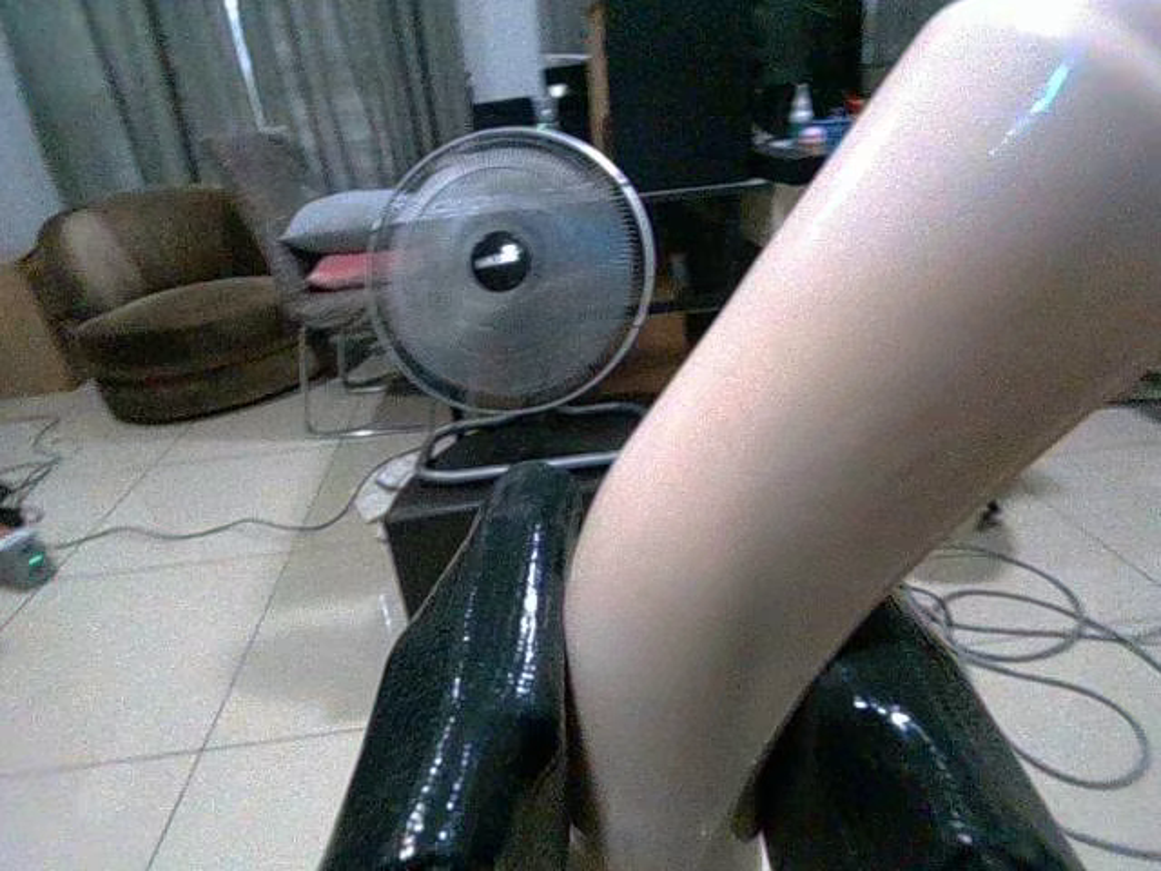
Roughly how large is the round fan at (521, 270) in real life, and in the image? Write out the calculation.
Physical size ≈ 41.4 cm
Endpoints: (370, 270), (653, 270)
Size in pixels = 653 − 370 = 283 px
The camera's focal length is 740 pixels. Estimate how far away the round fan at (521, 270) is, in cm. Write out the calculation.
Depth = focal length × physical size / size in pixels = 740 × 41.4 / 283 = 108.3 cm
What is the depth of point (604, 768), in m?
0.064
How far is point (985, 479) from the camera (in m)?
0.067
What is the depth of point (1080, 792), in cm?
87.7
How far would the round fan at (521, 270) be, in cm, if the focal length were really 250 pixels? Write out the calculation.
Depth = focal length × physical size / size in pixels = 250 × 41.4 / 283 = 36.6 cm
